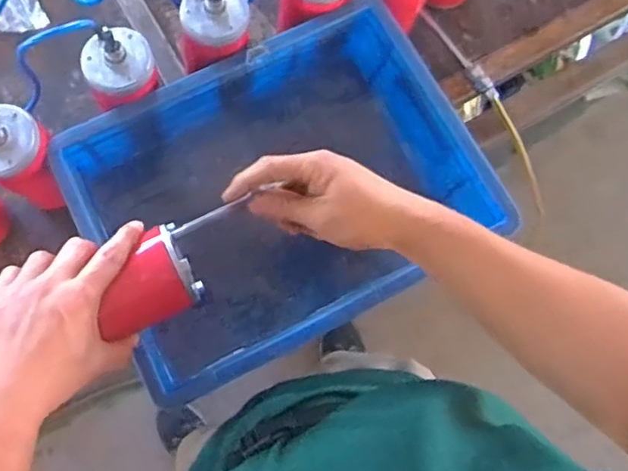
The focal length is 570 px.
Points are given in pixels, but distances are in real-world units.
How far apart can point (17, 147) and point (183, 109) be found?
0.183 m

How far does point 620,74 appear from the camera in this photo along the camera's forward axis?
152.8 centimetres

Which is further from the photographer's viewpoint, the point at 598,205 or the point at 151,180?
the point at 598,205

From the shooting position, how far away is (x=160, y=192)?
0.619m

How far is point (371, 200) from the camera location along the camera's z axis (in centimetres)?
47.3

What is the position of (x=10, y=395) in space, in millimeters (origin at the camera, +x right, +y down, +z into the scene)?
(-214, 112, 387)

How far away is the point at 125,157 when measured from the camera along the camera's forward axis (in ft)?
1.955

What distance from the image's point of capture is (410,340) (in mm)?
1411

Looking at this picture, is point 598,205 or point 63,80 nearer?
point 63,80

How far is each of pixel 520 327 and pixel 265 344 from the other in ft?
0.744

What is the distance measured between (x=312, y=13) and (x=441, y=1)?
25.7cm

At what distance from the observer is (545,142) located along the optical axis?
5.377 feet

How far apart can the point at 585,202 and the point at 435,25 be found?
114.5cm

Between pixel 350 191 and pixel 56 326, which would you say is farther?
pixel 350 191

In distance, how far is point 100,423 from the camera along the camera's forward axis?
56.47 inches

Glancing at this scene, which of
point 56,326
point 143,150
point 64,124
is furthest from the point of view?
point 64,124

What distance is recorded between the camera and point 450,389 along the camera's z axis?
48.4cm

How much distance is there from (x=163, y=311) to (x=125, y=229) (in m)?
0.145

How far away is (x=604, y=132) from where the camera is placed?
1.638m

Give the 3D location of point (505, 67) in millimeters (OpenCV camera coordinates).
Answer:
(250, -228, 802)

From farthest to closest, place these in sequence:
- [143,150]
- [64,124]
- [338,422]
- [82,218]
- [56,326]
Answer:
[64,124] → [143,150] → [82,218] → [338,422] → [56,326]

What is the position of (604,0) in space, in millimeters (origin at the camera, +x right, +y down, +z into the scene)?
(396, -331, 849)
